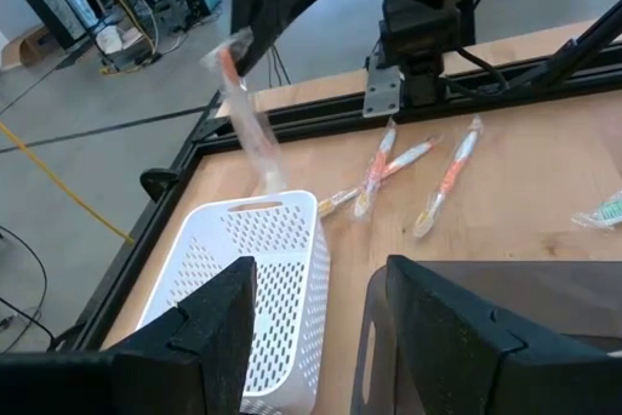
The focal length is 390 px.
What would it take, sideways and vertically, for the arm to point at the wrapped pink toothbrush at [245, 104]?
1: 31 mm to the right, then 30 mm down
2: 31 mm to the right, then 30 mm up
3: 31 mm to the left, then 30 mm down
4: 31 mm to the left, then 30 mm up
4
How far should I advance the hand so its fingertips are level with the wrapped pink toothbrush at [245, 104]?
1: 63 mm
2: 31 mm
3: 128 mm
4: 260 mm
3
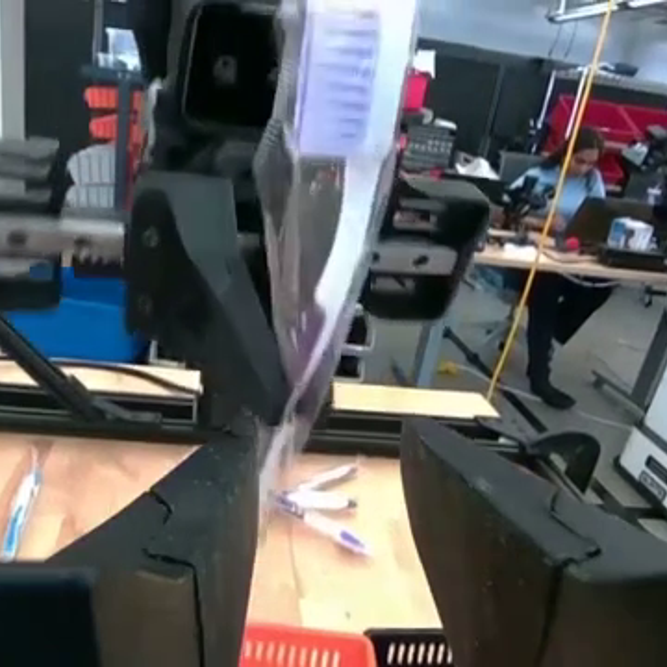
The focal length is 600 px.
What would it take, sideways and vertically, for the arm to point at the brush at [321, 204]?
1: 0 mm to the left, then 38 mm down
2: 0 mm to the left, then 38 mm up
2
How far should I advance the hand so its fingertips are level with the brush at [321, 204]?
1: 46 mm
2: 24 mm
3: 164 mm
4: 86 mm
2
